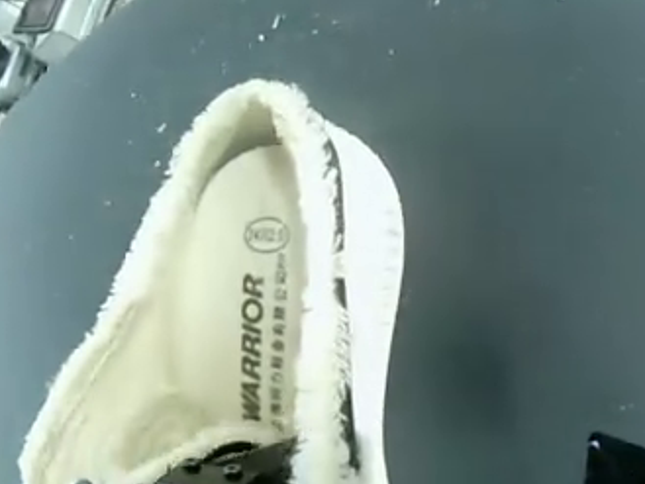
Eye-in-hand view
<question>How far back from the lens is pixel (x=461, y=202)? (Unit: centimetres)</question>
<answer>About 13.7 centimetres from the camera.</answer>
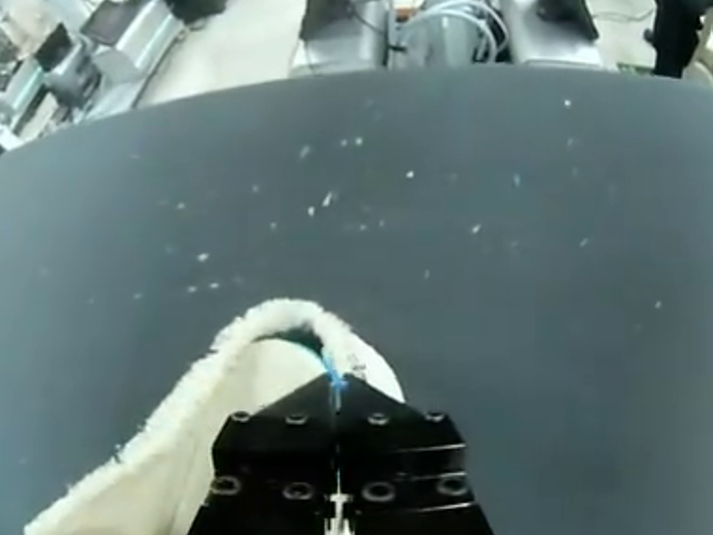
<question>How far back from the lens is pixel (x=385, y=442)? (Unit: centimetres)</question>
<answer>About 7.9 centimetres from the camera.</answer>
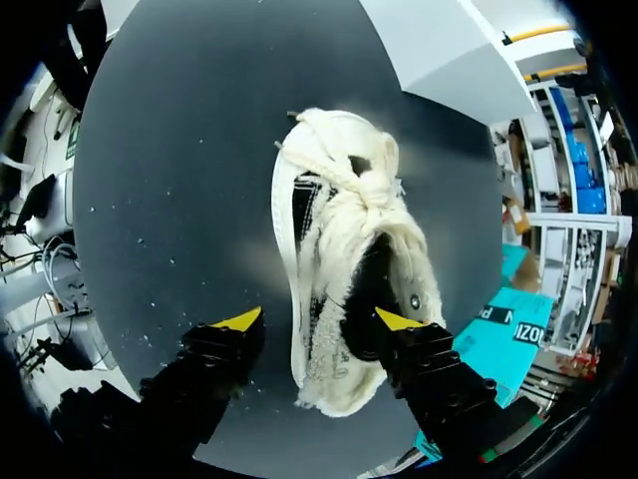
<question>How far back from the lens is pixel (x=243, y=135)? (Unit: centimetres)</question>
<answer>About 14.7 centimetres from the camera.</answer>
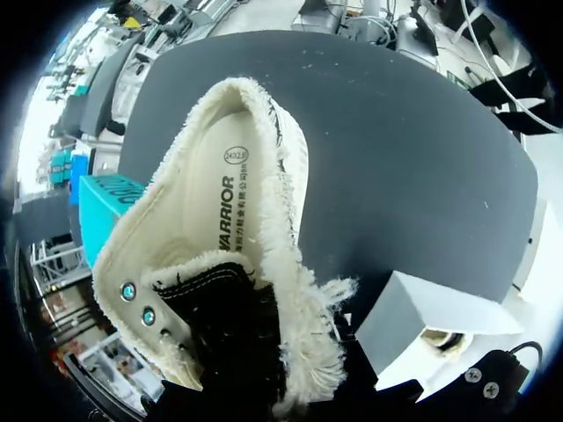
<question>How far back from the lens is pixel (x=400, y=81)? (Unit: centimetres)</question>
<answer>About 20.2 centimetres from the camera.</answer>
